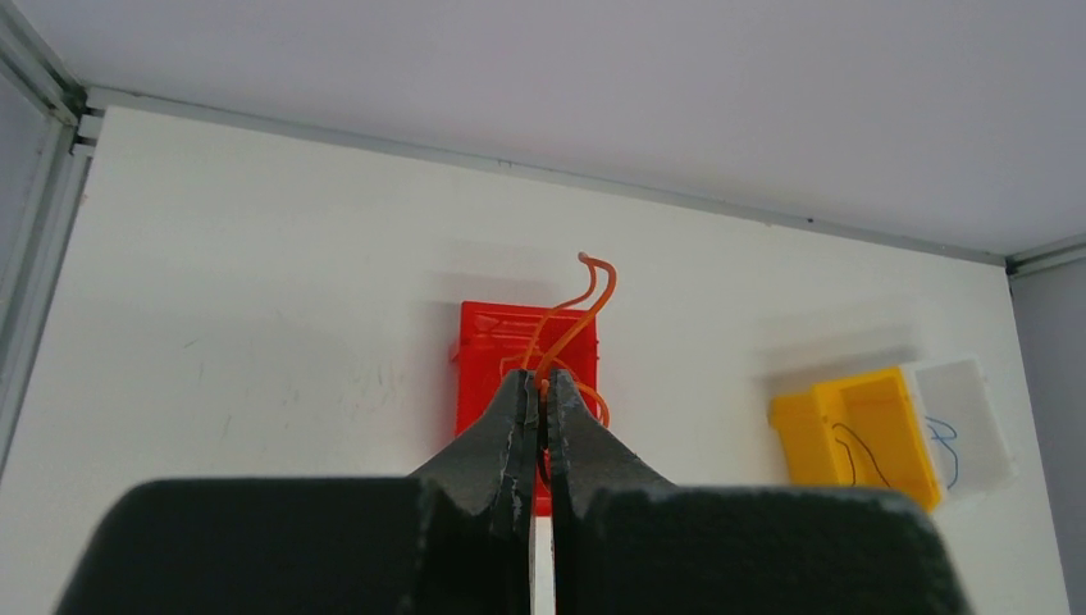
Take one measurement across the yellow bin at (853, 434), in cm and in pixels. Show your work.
Physical size ≈ 13.6 cm
Opposite edges: (790, 473), (920, 432)
Apparent size = √((920 − 790)² + (473 − 432)²) = 136 px
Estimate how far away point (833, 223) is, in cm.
71.9
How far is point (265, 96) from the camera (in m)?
0.515
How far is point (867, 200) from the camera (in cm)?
66.5
